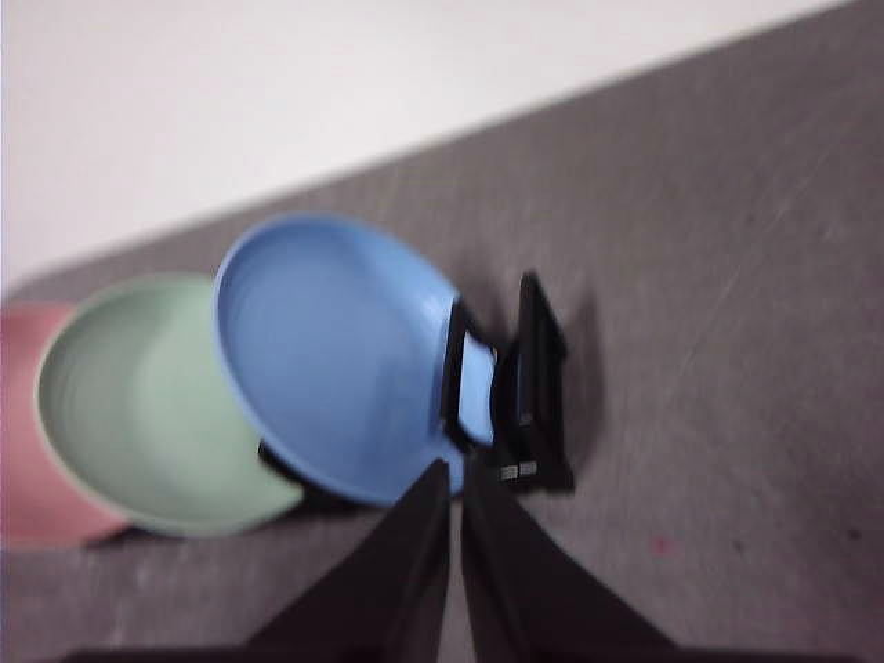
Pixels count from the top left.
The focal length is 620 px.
| the pink plate at x=47, y=511 vert. offset from the tool axis, wrist cam | 21.3 cm down |
| the blue plate at x=333, y=314 offset from the gripper tips along pointing direction | 27.7 cm |
| hand lateral shift for the pink plate at x=47, y=511 | 29.2 cm to the left |
| lateral gap from the gripper to the green plate at x=145, y=427 | 20.7 cm to the left |
| the blue plate at x=333, y=314 side relative to gripper (left/right) | left |
